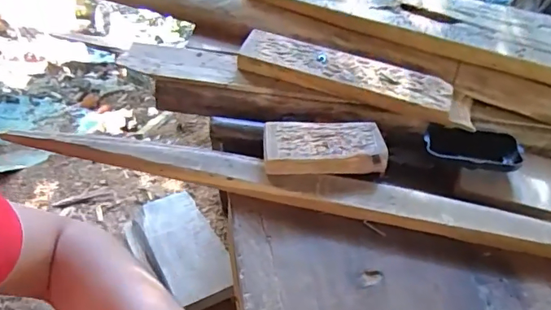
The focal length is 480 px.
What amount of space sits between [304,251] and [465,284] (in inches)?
6.72

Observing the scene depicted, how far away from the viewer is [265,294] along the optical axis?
0.486 meters

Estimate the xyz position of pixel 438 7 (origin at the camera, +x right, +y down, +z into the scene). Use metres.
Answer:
(0.220, -0.199, 0.653)

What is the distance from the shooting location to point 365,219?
21.29 inches

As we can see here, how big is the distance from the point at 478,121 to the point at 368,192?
184 mm

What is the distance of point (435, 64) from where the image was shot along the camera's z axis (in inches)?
24.95

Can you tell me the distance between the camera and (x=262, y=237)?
0.526m

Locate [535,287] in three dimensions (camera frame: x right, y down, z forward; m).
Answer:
(0.271, 0.138, 0.504)

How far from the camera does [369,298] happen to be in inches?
19.24

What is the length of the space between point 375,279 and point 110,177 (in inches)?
54.55

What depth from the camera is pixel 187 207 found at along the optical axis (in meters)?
1.415

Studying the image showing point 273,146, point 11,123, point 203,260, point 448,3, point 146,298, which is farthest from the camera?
point 11,123

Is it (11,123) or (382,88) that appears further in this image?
(11,123)

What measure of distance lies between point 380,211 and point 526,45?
11.62 inches

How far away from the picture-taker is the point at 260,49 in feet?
2.064

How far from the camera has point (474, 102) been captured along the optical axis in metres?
0.615

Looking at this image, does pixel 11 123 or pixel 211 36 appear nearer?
pixel 211 36

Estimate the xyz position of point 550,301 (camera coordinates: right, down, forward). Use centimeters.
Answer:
(28.1, 15.0, 49.6)

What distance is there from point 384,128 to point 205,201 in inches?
39.78

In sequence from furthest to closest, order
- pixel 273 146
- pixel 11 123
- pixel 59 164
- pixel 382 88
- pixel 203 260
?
pixel 11 123
pixel 59 164
pixel 203 260
pixel 382 88
pixel 273 146

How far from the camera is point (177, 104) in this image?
2.067 ft

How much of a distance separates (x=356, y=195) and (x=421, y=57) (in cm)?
22.7

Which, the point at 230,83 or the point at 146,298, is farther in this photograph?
the point at 230,83
